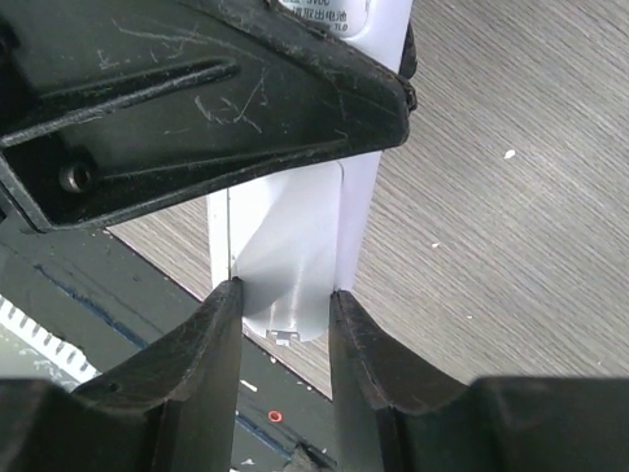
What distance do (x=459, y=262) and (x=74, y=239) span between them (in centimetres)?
24.6

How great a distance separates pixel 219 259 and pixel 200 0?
7.5cm

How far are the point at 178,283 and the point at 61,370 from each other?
0.134 meters

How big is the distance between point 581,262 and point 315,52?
235 millimetres

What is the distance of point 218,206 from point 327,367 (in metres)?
0.222

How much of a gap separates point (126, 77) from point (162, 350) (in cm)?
5.3

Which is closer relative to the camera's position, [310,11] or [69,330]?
[310,11]

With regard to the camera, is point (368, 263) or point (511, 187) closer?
point (511, 187)

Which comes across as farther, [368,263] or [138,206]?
[368,263]

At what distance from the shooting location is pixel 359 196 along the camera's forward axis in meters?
0.127

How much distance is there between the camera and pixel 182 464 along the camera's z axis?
6.2 cm

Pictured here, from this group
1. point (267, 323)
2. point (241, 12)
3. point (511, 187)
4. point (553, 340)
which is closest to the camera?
point (241, 12)

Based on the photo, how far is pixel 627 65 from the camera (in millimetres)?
236

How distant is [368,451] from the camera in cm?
6.5

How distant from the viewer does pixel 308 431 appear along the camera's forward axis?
353 millimetres

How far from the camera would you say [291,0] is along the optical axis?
0.093 m

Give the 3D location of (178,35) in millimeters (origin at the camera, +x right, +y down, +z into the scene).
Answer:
(-25, -37, 91)

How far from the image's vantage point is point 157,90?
9.6cm

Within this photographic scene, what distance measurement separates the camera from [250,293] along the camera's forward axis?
0.145 m

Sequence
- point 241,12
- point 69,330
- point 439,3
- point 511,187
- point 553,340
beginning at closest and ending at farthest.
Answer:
point 241,12
point 439,3
point 511,187
point 553,340
point 69,330

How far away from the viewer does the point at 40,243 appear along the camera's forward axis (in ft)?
1.108

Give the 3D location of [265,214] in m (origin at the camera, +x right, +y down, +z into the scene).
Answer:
(-0.013, -0.005, 0.129)

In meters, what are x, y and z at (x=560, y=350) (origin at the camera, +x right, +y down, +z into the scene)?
(0.141, 0.066, 0.294)
